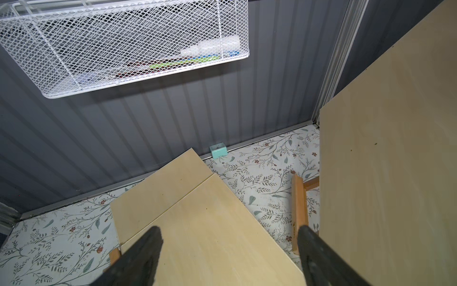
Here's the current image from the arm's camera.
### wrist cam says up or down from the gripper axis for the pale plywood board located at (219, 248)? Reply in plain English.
The answer is down.

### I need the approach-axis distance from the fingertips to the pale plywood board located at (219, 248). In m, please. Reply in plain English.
0.161 m in the pointing direction.

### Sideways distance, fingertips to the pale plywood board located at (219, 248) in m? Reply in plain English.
About 0.019 m to the left, I think.

